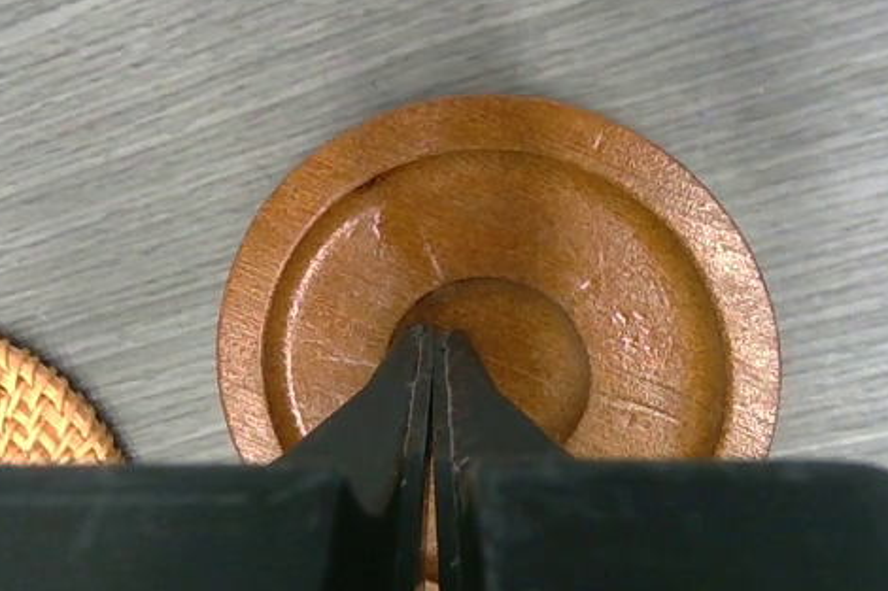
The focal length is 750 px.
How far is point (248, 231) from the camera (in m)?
0.15
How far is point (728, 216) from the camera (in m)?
0.13
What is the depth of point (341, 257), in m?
0.15
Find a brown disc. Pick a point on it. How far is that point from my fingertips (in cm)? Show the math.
Where the fingertips would meet: at (432, 343), depth ≈ 14.9 cm
Brown disc: at (526, 225), depth ≈ 14.4 cm
Ahead = object depth - fingertip depth = 14.4 - 14.9 = -0.5 cm
Right of the fingertips ≈ 1.8 cm
Down from the fingertips ≈ -2.3 cm
Total distance = sqrt(ahead^2 + right^2 + down^2) = sqrt((-0.5)^2 + 1.8^2 + (-2.3)^2) = 3.0 cm
